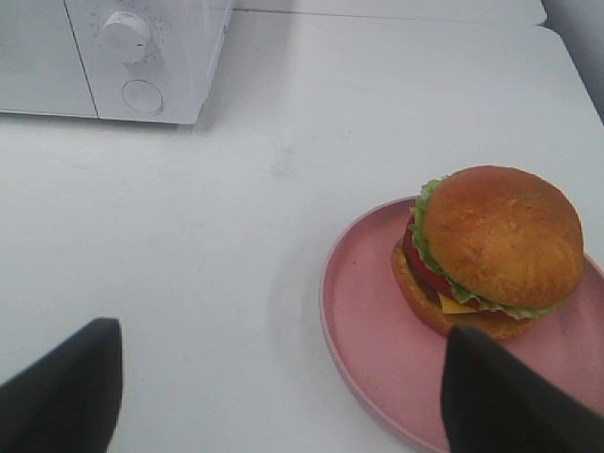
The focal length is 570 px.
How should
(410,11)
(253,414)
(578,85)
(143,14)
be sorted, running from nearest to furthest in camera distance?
(253,414) < (143,14) < (578,85) < (410,11)

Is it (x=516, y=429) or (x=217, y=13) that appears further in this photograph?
(x=217, y=13)

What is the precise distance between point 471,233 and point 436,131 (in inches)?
8.70

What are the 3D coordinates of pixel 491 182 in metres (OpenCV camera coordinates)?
(0.117, -0.027, 0.354)

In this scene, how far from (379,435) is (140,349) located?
0.165 metres

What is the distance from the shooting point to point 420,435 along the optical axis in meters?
0.344

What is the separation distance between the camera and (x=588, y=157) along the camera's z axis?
0.518m

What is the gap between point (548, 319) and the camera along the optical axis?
1.313 ft

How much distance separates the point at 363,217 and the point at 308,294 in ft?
0.231

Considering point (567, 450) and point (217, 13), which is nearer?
point (567, 450)

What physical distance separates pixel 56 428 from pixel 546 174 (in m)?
0.494

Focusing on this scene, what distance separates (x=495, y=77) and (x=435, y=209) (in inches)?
11.69

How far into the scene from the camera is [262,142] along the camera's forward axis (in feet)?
1.716

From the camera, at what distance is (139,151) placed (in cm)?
51.3

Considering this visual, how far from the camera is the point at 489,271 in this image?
0.333 metres

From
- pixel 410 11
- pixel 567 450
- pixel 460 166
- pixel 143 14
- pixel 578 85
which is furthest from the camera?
pixel 410 11

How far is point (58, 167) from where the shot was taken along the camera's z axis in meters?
0.497

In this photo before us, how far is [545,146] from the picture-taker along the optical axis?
0.527 metres

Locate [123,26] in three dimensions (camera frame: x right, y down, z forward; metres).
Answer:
(-0.137, -0.153, 0.431)

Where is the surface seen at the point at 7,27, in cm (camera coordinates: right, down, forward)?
(-23.9, -16.1, 45.6)

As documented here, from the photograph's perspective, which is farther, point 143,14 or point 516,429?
point 143,14

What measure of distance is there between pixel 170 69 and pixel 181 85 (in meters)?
0.018

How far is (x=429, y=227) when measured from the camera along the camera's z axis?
36.3 centimetres
